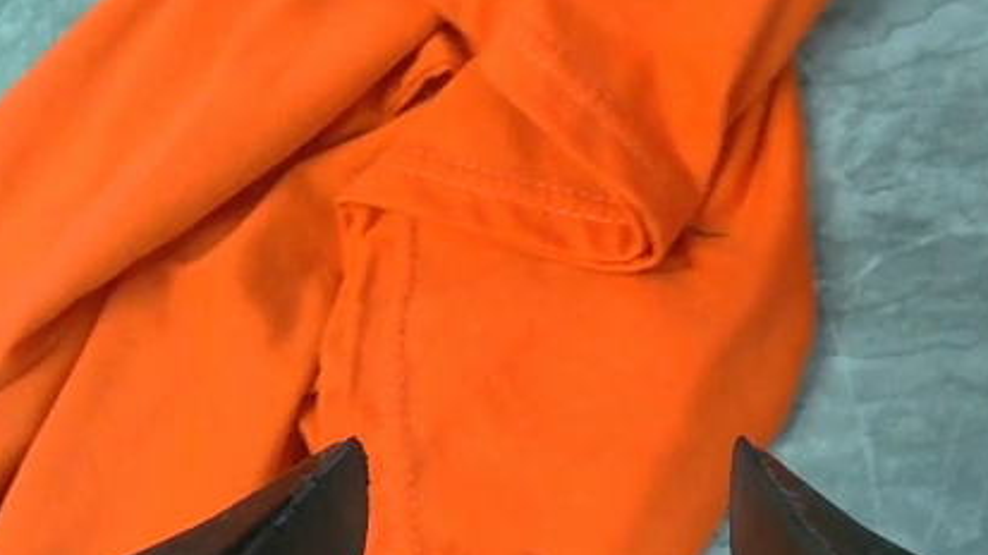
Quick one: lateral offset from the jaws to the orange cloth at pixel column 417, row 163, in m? 0.038 m left.
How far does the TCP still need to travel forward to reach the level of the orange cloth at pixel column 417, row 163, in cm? 11.9 cm.
